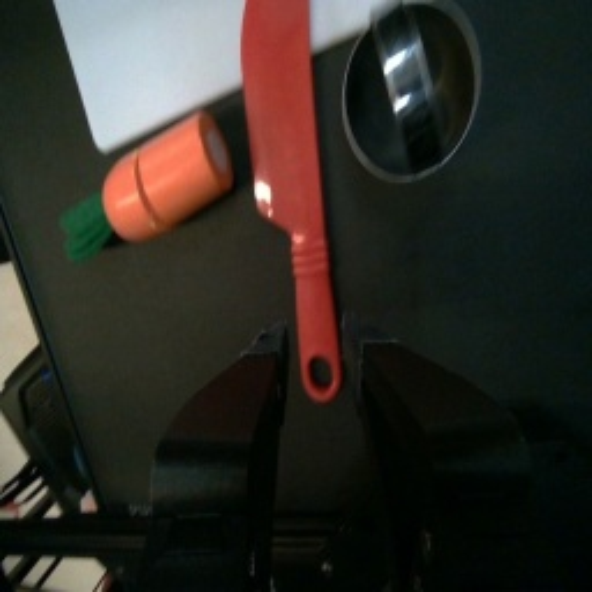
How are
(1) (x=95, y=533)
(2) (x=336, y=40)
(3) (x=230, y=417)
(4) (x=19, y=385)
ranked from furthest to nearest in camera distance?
(4) (x=19, y=385), (1) (x=95, y=533), (2) (x=336, y=40), (3) (x=230, y=417)

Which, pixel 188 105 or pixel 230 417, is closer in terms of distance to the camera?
pixel 230 417

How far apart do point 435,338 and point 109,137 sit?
21.9 centimetres

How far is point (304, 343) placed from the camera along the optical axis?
0.22 m

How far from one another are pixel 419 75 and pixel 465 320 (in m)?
0.10

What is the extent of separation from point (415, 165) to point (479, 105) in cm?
5.1

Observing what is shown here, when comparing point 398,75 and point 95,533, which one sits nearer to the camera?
point 398,75

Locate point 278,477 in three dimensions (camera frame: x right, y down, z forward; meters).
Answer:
(-0.014, 0.097, 0.258)

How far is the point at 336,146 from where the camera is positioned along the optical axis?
19.3 cm

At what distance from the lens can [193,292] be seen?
0.24 m

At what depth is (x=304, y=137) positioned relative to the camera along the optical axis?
0.632ft

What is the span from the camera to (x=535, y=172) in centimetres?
16.9

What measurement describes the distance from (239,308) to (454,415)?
174mm

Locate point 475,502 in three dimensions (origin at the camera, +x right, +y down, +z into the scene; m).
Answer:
(0.035, 0.030, 0.071)

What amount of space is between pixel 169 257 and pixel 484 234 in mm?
189

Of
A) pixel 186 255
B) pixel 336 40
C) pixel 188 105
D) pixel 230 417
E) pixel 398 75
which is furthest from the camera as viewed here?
pixel 186 255

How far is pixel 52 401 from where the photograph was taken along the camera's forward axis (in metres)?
0.55

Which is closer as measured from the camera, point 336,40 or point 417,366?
point 417,366

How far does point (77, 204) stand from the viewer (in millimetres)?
252

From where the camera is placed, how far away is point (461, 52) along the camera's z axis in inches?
5.55

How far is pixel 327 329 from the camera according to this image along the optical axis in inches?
8.35

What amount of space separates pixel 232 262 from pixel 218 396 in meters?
0.14

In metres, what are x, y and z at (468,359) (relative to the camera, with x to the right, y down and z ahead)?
(0.094, 0.026, 0.200)
